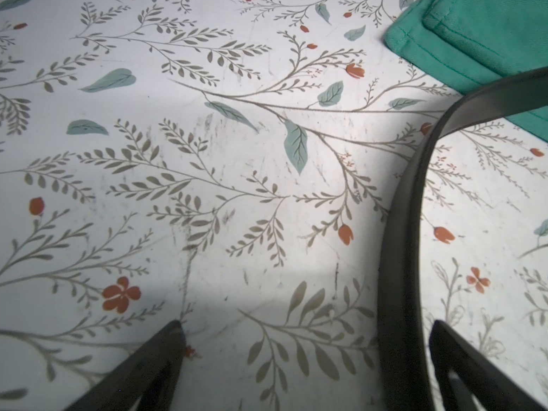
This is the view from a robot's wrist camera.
From the tips of the fingers, how far forward along the approach axis is the black belt located at 502,99? Give it in inches.
4.6in.
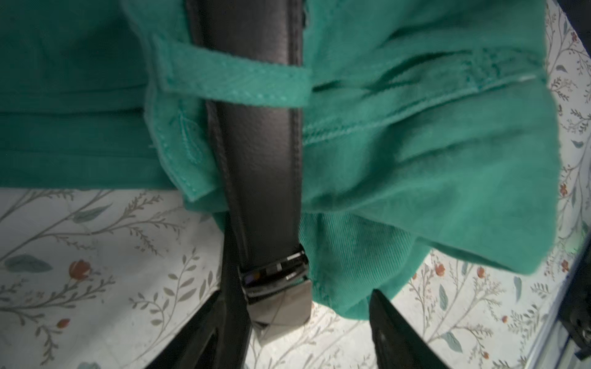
From the tips of the fingers, how far forward along the approach axis is the black belt located at 253,29? Give it in inches.
0.3in.
